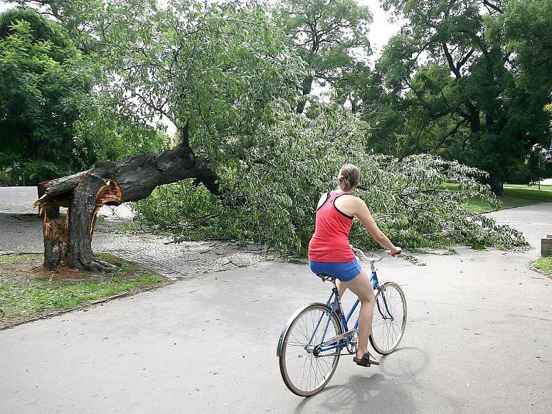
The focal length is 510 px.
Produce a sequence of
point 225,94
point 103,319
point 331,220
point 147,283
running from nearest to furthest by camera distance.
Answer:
point 331,220, point 103,319, point 147,283, point 225,94

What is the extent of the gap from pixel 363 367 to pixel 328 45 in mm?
32303

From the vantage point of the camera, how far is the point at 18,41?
14.6m

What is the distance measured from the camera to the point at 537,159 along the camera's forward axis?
33.7m

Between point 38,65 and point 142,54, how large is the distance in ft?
26.0

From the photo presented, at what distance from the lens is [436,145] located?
116ft

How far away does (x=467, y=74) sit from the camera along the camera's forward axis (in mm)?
32625

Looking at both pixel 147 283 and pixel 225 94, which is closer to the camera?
pixel 147 283

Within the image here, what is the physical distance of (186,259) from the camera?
980 centimetres

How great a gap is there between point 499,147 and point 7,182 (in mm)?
33017

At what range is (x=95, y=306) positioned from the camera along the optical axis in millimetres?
6516

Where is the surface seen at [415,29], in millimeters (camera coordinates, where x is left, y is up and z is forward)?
(-8743, 11117, 31906)

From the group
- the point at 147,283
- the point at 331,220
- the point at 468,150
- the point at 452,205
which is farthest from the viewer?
the point at 468,150

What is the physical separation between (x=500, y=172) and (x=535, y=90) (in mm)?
5752

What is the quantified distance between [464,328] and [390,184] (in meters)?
5.71

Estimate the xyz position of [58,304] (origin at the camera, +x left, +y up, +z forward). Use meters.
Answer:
(2.73, -1.22, 6.39)

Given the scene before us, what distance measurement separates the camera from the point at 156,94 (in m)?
9.97

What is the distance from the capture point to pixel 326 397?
12.9 ft

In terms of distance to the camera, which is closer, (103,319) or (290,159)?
(103,319)

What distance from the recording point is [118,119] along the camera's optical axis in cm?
1073

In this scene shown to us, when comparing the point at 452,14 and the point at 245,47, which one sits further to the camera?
the point at 452,14

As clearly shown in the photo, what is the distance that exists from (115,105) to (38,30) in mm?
8449

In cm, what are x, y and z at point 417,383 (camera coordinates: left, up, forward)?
(-115, -144, 415)
